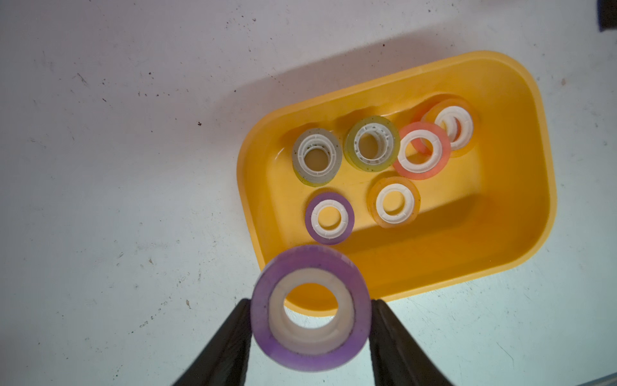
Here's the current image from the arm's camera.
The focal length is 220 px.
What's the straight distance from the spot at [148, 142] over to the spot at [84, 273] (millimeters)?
165

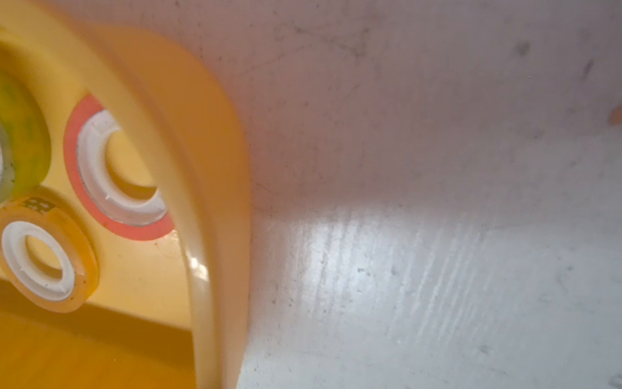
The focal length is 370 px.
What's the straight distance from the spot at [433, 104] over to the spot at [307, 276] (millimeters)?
65

